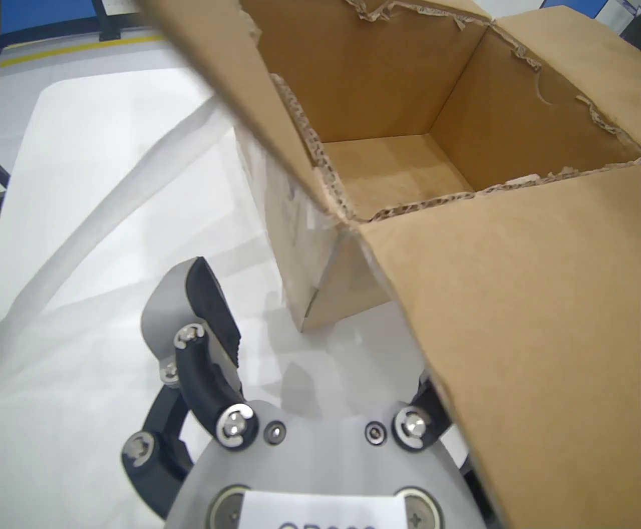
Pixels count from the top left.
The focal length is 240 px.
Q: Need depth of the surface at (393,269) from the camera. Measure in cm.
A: 6.3 cm
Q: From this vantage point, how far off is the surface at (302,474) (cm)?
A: 5.2 cm
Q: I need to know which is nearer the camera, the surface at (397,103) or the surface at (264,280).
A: the surface at (264,280)
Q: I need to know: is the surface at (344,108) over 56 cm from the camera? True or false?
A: false
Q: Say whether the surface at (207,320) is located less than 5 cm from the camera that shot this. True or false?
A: false
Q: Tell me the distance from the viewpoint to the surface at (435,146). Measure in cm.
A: 36.9 cm
